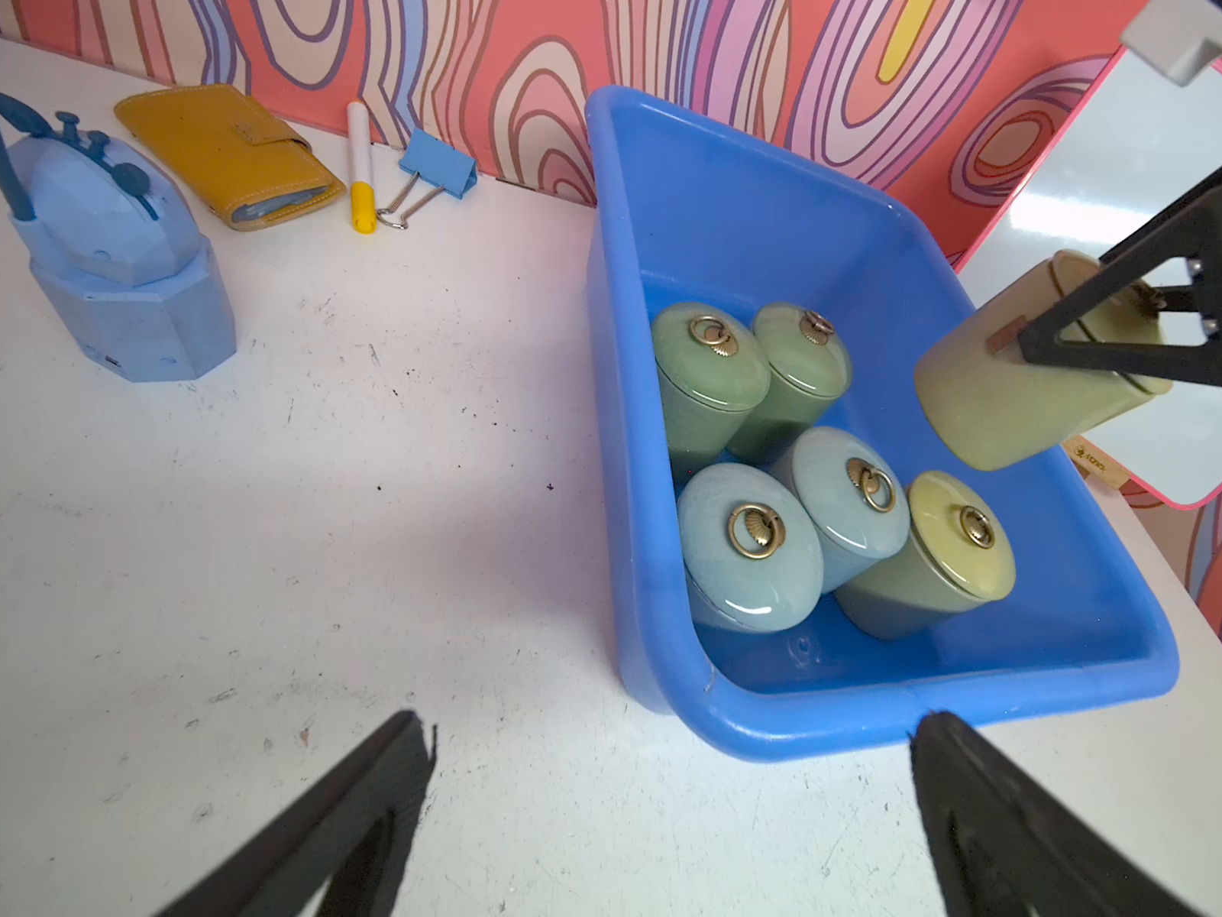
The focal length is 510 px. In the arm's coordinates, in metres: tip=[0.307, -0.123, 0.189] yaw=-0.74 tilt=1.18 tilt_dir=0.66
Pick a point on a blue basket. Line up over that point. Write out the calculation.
Blue basket: pixel (730, 224)
Spot straight below the gripper: (511, 826)
Error right in the picture ≈ 0.097 m
Error up in the picture ≈ 0.396 m
Picture right, in the arm's axes = (cos(yaw), sin(yaw)) = (cos(-0.74), sin(-0.74)) = (0.738, -0.674)
Picture up, in the arm's axes = (-sin(yaw), cos(yaw)) = (0.674, 0.738)
Move = error right · picture right + error up · picture up = 0.097 · (0.738, -0.674) + 0.396 · (0.674, 0.738) = (0.338, 0.227) m
Goal = tip + move = (0.307, -0.123) + (0.338, 0.227) = (0.645, 0.104) m
Length of the move = √(0.338² + 0.227²) = 0.407 m
Lined up already (within 0.02 m)? 0.407 ≥ 0.02, so no
